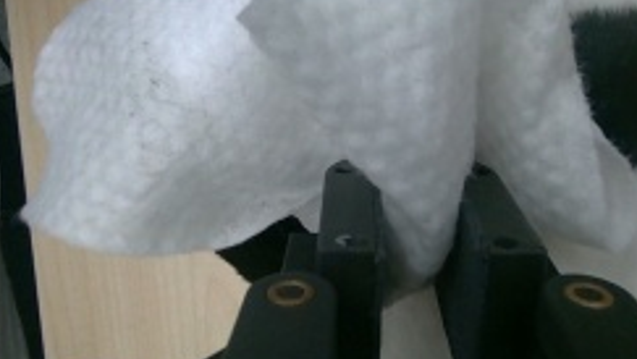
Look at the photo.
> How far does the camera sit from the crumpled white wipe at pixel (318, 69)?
8.4 cm
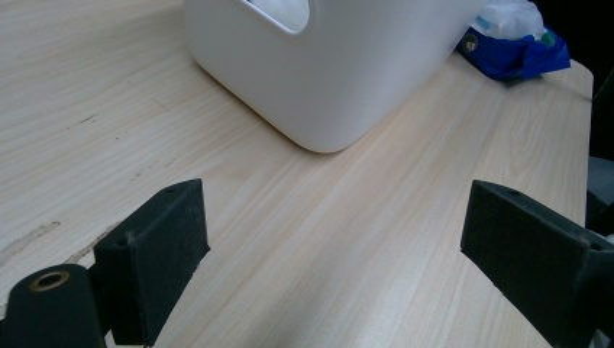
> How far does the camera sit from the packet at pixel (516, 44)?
35.7 cm
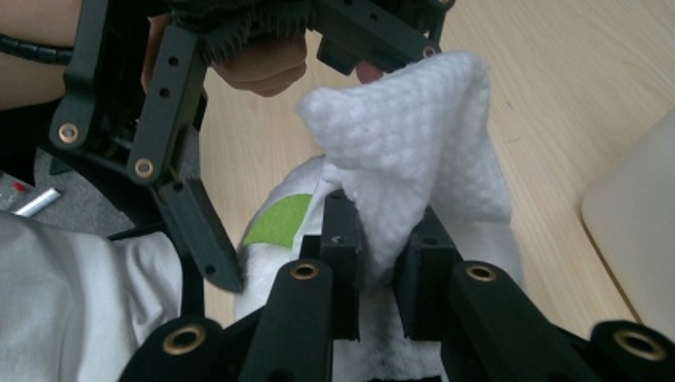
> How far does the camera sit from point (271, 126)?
39.7 cm
